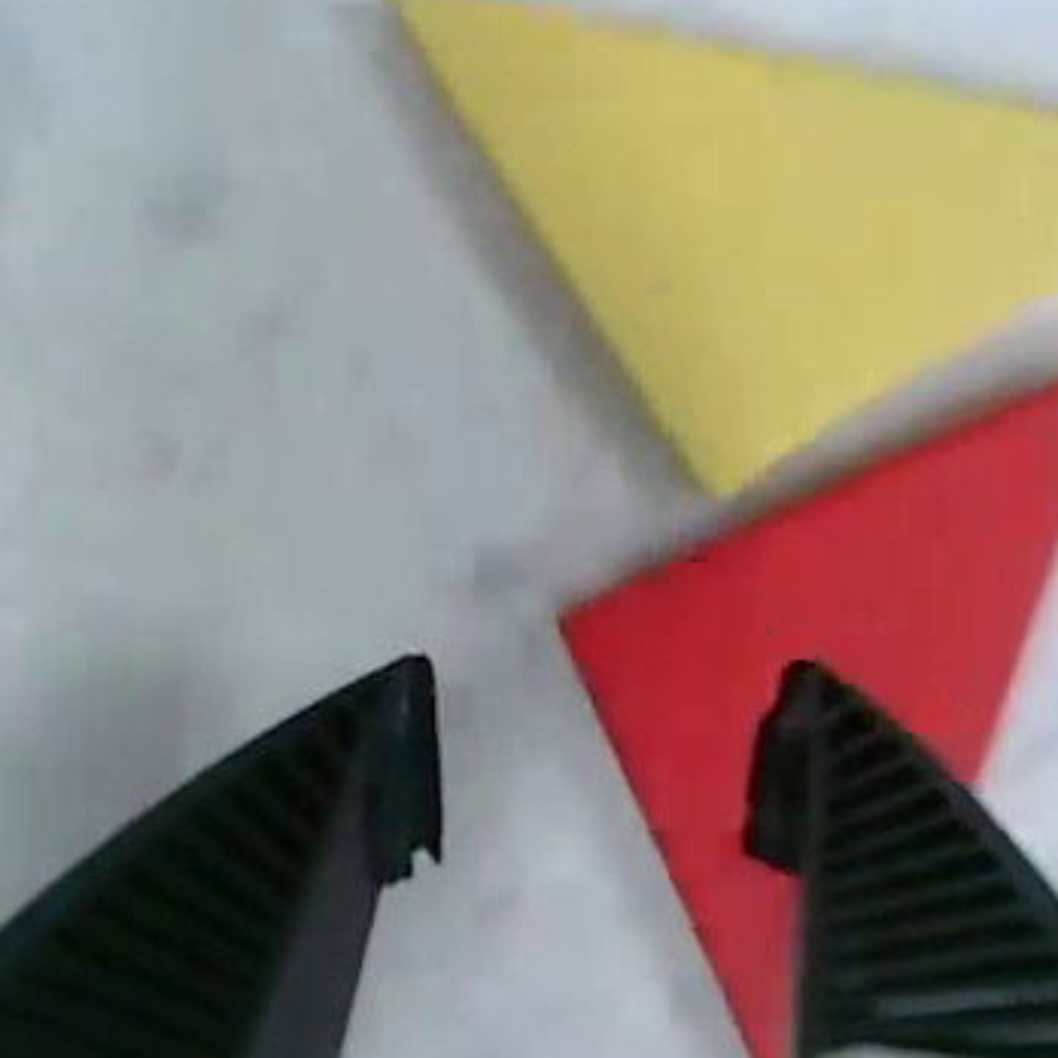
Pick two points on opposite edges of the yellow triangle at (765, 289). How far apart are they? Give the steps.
True span ≈ 5.6 cm
Opposite edges: (727, 490), (811, 58)
Apparent span = √((811 − 727)² + (490 − 58)²) = 440 px
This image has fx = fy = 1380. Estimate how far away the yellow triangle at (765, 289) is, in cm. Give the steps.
Depth = focal length × true span / apparent span = 1380 × 5.6 / 440 = 17.6 cm
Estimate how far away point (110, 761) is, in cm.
18.7
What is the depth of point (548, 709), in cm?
17.9
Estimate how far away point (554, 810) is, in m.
0.178
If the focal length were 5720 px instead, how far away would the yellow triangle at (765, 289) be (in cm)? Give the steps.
Depth = focal length × true span / apparent span = 5720 × 5.6 / 440 = 72.8 cm
